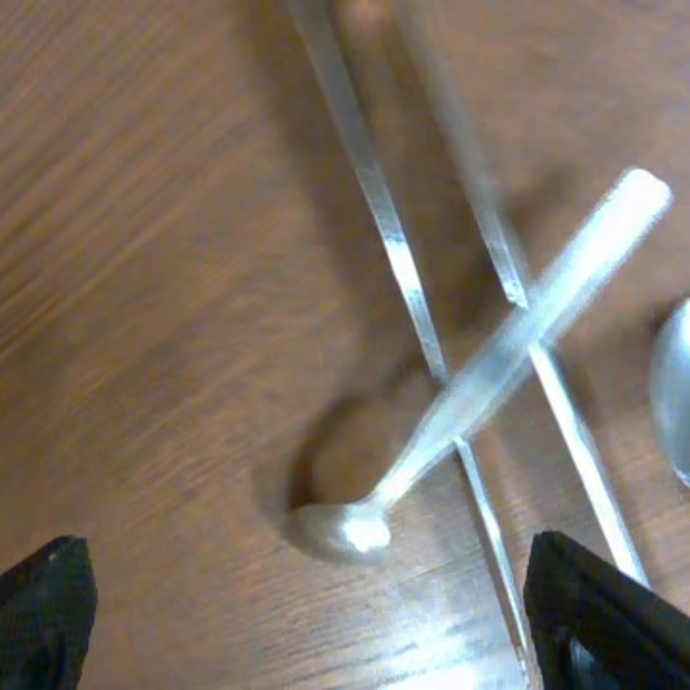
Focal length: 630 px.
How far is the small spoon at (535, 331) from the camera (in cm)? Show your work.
Real span ≈ 13.6 cm
Opposite edges: (319, 553), (670, 194)
Span in the image = sqrt((670 - 319)^2 + (553 - 194)^2) = 502 px
Distance = focal length * real span / span in the image = 630 * 13.6 / 502 = 17.1 cm
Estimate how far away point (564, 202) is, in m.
0.148
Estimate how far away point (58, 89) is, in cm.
16.6
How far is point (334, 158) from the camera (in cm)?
15.6
